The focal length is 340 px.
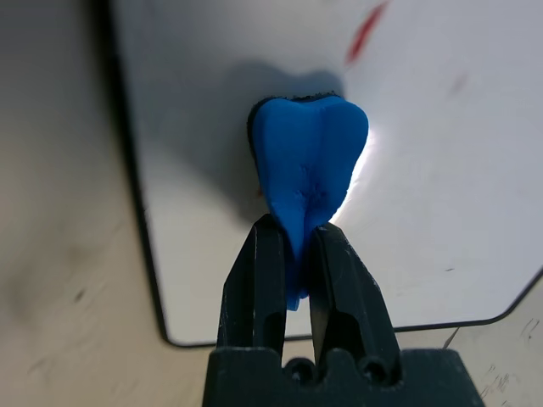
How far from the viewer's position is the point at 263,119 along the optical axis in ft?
0.32

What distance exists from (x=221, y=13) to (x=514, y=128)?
111 millimetres

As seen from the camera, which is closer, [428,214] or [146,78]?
[146,78]

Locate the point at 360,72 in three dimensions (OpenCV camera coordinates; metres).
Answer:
(0.028, -0.039, 0.100)

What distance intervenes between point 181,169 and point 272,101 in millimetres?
37

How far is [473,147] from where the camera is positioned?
12.3 cm

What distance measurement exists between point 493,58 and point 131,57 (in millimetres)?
109

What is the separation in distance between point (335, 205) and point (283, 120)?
0.03 m

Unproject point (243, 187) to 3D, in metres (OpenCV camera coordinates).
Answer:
(-0.008, -0.005, 0.119)

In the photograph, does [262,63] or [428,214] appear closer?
[262,63]

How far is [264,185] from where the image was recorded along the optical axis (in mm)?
104

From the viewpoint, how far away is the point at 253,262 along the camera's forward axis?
9.4 cm

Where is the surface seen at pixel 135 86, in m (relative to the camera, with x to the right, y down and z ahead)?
(-0.036, -0.033, 0.092)

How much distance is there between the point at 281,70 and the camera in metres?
0.10

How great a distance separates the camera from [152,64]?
0.295 feet

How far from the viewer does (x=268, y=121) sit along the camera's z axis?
3.81 inches

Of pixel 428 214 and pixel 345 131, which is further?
pixel 428 214

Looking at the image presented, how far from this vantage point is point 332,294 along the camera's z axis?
8.6 cm

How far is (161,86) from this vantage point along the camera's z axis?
94 millimetres

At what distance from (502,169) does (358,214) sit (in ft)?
0.20

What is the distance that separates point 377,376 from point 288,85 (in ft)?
0.26
